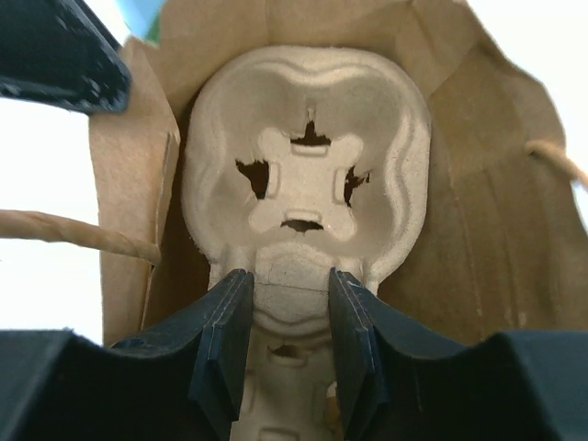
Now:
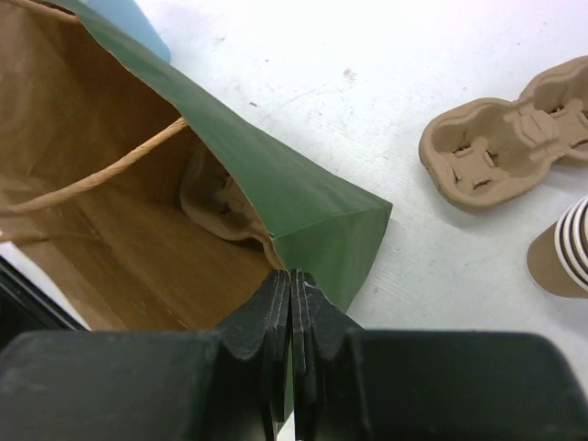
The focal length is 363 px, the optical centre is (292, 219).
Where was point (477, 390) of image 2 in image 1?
on the gripper
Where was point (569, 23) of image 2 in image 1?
out of view
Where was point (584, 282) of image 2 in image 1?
out of view
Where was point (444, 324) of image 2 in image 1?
out of view
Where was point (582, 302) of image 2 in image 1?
out of view
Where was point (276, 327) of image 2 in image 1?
on the gripper
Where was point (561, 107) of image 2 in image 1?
out of view
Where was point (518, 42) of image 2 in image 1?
out of view
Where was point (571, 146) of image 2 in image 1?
out of view
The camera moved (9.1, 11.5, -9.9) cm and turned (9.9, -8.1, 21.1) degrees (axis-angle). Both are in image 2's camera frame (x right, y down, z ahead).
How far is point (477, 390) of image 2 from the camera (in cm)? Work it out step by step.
Match in image 1: it moves with the camera, so can't triangulate
Estimated depth ≈ 3.0 cm
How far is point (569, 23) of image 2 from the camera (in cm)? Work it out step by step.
Match in image 1: out of view, so can't triangulate
Estimated depth ≈ 43.3 cm
